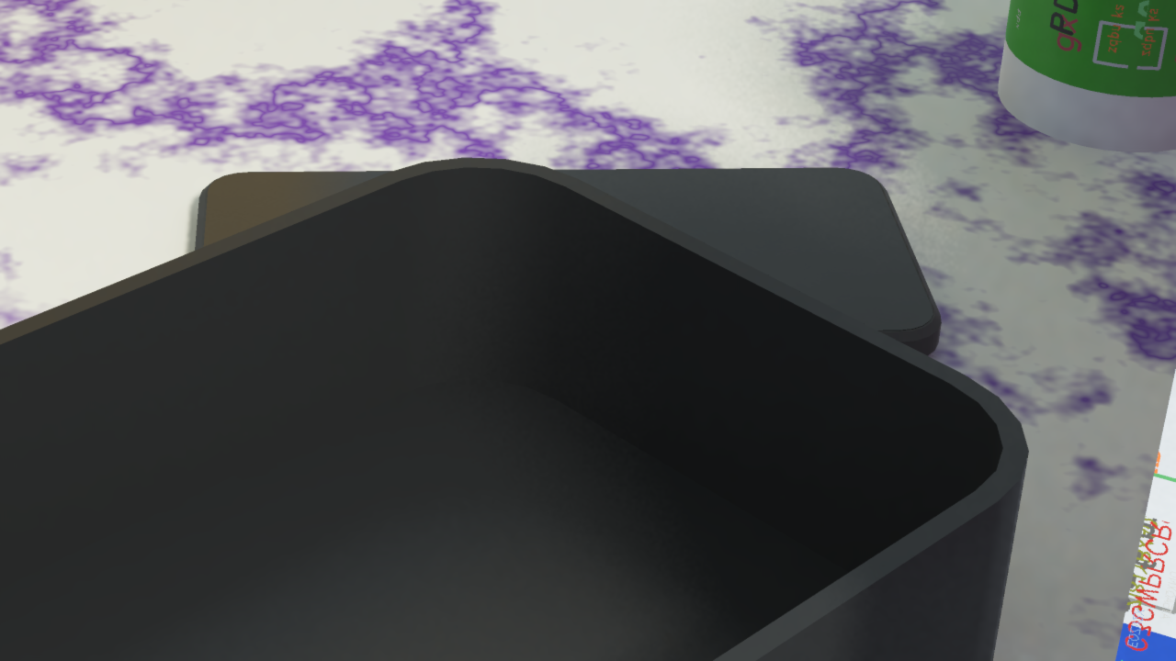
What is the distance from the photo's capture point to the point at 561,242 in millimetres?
452

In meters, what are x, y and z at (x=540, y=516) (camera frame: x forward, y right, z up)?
(0.437, -0.009, -0.034)

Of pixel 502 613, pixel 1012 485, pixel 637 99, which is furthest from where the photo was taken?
pixel 637 99

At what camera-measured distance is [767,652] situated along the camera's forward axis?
33.1cm

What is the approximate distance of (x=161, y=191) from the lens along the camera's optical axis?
1.780 feet

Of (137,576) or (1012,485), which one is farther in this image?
(137,576)

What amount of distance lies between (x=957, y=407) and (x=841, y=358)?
0.025m

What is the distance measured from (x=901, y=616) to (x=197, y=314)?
5.52 inches

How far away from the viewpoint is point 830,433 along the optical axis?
0.418 metres

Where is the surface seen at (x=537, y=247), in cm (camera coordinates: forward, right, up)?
(45.6, -1.0, 1.6)

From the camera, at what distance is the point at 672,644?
0.407 m

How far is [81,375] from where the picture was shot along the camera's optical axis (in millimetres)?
406

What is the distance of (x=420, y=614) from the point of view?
411mm

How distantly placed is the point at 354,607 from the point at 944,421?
4.19 inches

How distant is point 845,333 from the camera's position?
40.6 cm

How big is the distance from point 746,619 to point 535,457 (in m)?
0.060

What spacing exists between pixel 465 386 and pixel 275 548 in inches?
2.51

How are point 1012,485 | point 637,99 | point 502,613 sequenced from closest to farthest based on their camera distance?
point 1012,485 → point 502,613 → point 637,99

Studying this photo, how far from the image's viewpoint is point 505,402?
0.469 metres

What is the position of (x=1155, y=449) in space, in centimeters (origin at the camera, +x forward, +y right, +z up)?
(47.0, 11.3, -2.4)

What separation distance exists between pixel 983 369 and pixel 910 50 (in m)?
0.157

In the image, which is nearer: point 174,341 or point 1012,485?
point 1012,485
